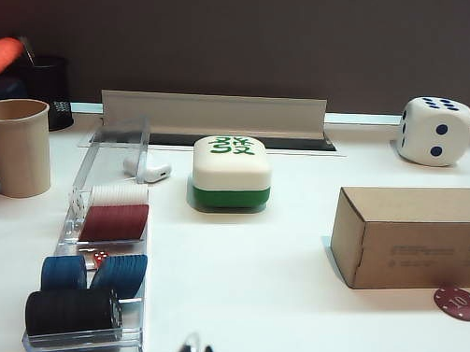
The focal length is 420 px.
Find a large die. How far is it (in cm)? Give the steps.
Pixel: (435, 124)
Edge pixels: (428, 164), (441, 98)
Size in pixels = √((441 - 428)² + (164 - 98)²) = 67 px
Real size ≈ 10.1 cm
Depth = focal length × real size / size in pixels = 420 × 10.1 / 67 = 63.3 cm
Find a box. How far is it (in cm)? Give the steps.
Pixel: (398, 236)
Edge pixels: (429, 188), (429, 287)
Size in pixels = 287 - 188 = 99 px
Real size ≈ 8.9 cm
Depth = focal length × real size / size in pixels = 420 × 8.9 / 99 = 37.8 cm
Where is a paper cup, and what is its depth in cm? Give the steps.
Pixel: (14, 124)
Edge pixels: (10, 100), (12, 196)
Size in pixels = √((12 - 10)² + (196 - 100)²) = 96 px
Real size ≈ 10.8 cm
Depth = focal length × real size / size in pixels = 420 × 10.8 / 96 = 47.2 cm
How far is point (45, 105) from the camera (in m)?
0.47
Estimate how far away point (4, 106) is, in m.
0.47
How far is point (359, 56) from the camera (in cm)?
70.6
